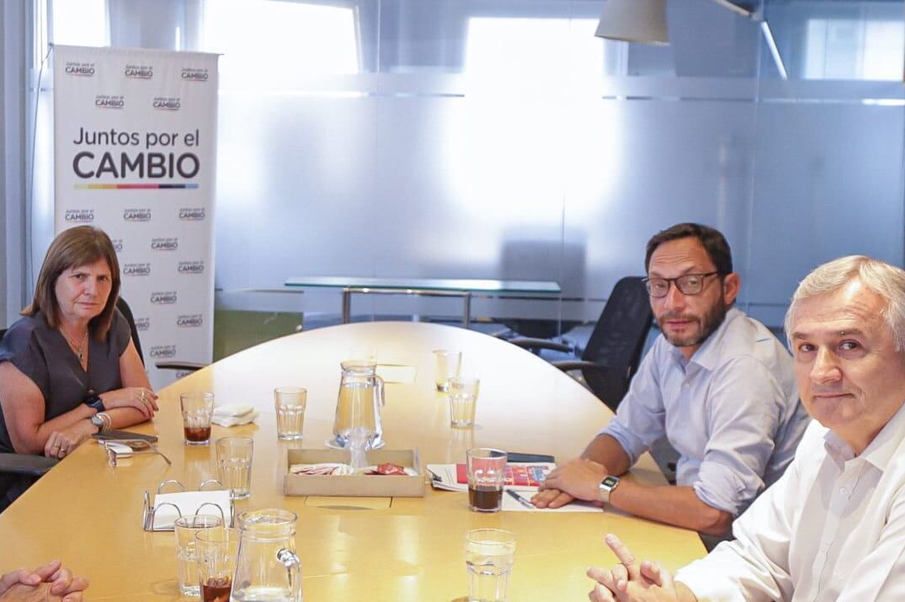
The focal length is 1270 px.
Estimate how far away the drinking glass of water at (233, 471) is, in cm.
263.1
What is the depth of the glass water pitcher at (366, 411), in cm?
301.6
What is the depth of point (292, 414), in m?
3.225
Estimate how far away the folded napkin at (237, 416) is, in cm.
345.3
